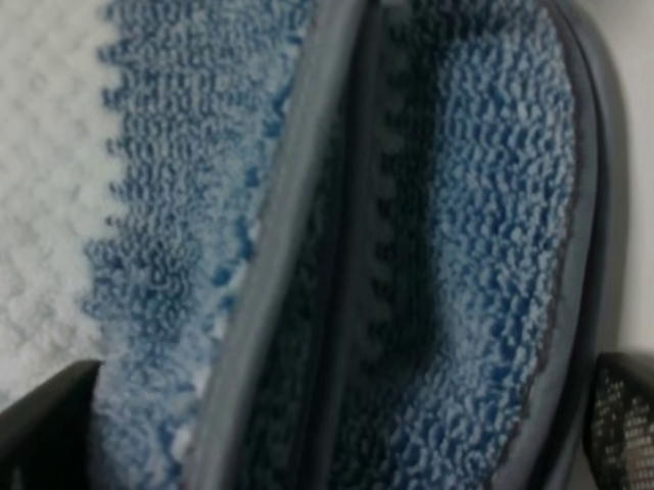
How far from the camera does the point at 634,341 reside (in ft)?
0.384

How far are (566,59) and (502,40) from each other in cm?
1.1

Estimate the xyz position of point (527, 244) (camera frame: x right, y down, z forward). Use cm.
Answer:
(3.2, 0.0, 10.2)

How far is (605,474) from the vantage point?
10.3 cm

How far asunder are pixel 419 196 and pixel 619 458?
0.173ft

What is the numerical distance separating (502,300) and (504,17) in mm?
48

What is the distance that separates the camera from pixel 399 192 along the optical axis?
0.111m

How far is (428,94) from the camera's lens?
0.111 m

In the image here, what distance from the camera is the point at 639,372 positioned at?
0.096m

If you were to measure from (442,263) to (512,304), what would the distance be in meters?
0.013

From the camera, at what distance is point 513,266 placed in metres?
0.102

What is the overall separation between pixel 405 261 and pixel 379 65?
36 mm

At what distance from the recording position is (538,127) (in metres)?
0.104

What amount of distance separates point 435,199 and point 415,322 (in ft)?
0.071

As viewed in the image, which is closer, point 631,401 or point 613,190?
point 631,401

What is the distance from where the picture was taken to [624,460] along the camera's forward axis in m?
0.098

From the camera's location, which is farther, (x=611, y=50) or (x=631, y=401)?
(x=611, y=50)

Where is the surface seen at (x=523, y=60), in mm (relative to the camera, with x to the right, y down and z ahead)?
(33, -31, 106)

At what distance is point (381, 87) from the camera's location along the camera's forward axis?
0.113m

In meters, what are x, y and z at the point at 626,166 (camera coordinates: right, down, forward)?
(0.055, -0.015, 0.116)
